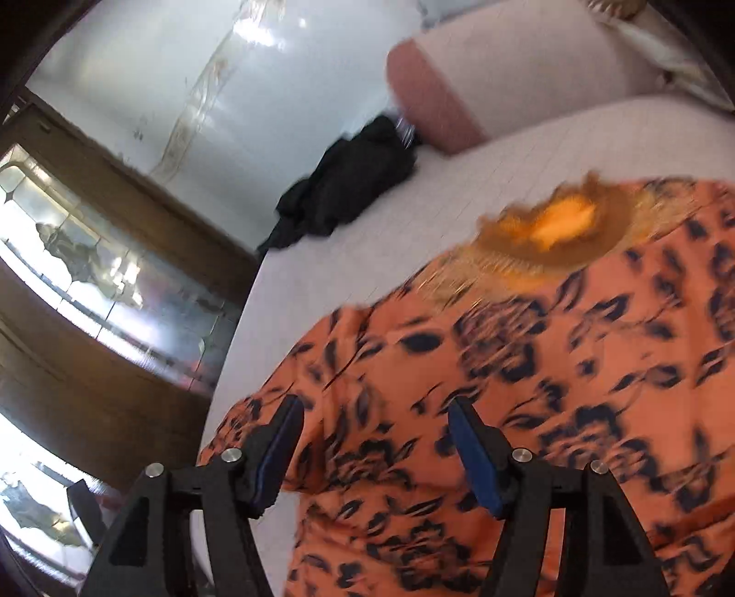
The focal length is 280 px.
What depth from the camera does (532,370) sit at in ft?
0.407

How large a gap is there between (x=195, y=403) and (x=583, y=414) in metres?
0.966

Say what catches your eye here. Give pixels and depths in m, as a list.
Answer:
- pink bolster (432, 92): 0.327 m

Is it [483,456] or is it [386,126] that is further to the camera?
[386,126]

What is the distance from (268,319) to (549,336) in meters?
0.353

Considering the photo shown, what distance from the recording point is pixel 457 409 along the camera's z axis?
0.342ft

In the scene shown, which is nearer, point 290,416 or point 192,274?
point 290,416

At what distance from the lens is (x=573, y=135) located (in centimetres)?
18.5

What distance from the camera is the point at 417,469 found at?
0.134m

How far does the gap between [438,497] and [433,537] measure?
0.073 feet

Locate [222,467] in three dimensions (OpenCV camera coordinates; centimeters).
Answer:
(-4.3, 4.2, 6.5)

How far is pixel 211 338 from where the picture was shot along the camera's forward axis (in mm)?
861

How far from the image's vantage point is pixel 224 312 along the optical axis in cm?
91.9

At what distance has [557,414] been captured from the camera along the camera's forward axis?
105 millimetres

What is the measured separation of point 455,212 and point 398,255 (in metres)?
0.069

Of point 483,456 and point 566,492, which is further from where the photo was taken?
point 483,456

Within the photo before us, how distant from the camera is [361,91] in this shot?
1.825 feet

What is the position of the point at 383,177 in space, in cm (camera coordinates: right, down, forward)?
(1.7, -22.1, 38.7)
